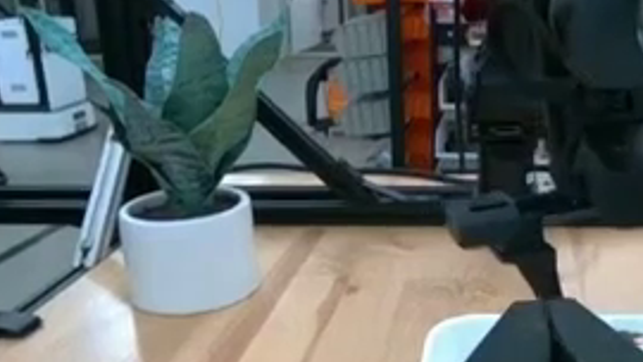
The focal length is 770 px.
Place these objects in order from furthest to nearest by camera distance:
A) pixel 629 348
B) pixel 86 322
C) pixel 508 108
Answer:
1. pixel 508 108
2. pixel 86 322
3. pixel 629 348

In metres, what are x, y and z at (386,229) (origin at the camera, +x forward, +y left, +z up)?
(0.748, -0.065, -0.047)

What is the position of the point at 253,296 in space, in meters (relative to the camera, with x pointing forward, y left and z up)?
(0.625, 0.050, -0.091)

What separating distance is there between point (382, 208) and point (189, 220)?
227 mm

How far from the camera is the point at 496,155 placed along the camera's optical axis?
28.23 inches

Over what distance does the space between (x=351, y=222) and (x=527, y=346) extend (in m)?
0.69

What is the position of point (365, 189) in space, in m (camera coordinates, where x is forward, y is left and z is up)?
(0.771, -0.046, -0.008)

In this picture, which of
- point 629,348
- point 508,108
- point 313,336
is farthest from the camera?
point 508,108

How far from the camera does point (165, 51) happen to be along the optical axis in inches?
23.98

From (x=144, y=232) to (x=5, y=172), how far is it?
0.41 meters

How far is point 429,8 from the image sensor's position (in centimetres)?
259.5

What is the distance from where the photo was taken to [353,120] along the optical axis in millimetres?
3146

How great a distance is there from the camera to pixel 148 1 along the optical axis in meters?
0.73

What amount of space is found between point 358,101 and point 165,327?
2.55 m

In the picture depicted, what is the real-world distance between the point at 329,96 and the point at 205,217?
3.01 m

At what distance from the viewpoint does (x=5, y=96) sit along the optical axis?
12.983ft

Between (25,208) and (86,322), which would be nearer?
(86,322)

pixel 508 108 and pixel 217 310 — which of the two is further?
pixel 508 108

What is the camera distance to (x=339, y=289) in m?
0.62

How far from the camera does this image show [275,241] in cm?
74.4

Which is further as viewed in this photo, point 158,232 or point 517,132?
point 517,132

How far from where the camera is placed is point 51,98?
3.90 metres

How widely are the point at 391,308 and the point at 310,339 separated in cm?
7.2
